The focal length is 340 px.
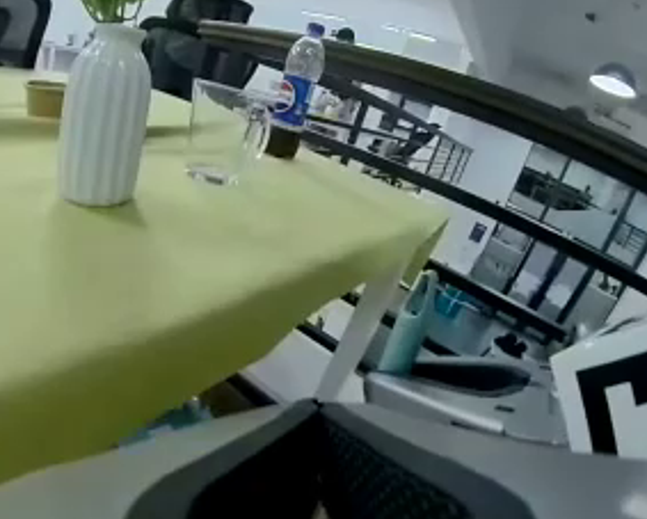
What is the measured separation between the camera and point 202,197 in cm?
29.8

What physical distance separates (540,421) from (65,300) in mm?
217

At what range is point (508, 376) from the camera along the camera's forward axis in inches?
7.58

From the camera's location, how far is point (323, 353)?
109.7cm

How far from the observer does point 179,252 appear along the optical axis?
0.208 m

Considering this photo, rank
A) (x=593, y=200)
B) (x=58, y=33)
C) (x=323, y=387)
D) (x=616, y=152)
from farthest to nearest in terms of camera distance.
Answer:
(x=593, y=200)
(x=58, y=33)
(x=323, y=387)
(x=616, y=152)

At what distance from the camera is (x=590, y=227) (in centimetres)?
575.9

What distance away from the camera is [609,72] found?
2613mm

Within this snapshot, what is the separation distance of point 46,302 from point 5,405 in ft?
0.174

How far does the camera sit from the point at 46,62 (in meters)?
3.899

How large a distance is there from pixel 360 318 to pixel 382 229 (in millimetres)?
342

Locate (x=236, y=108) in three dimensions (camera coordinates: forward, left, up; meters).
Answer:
(0.307, 0.083, 0.145)

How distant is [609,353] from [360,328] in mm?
615

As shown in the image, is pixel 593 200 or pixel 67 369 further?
pixel 593 200

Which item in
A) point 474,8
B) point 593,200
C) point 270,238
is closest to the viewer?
point 270,238

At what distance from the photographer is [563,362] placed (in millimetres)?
110

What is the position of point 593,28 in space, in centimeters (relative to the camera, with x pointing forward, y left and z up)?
(297.5, -322.0, 263.4)

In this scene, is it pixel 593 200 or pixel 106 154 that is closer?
pixel 106 154

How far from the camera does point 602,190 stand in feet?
18.074

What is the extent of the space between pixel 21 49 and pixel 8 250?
118.1 centimetres

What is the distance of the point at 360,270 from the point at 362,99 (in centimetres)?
190.8

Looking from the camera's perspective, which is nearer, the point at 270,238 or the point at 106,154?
the point at 106,154

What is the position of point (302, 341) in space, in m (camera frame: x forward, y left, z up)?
(1.137, 0.067, -0.275)
